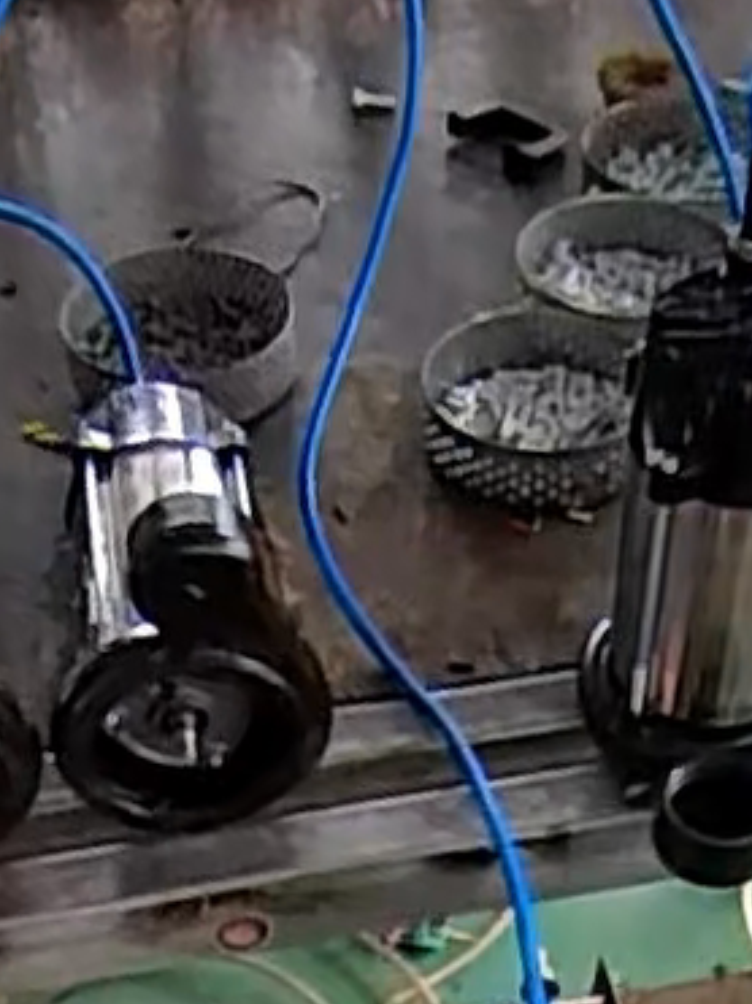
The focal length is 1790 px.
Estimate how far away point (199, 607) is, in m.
0.79
